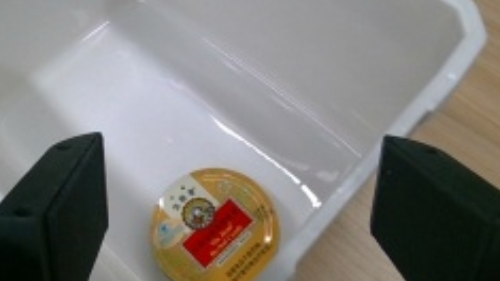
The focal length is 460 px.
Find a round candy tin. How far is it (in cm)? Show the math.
Pixel: (215, 222)
Edges: (169, 275), (259, 185)
Size in pixels = sqrt((259 - 169)^2 + (275 - 185)^2) = 127 px
Physical size ≈ 6.8 cm
Distance = focal length * physical size / size in pixels = 460 * 6.8 / 127 = 24.6 cm
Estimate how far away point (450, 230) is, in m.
0.073
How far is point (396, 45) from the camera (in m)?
0.210
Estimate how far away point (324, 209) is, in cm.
14.2
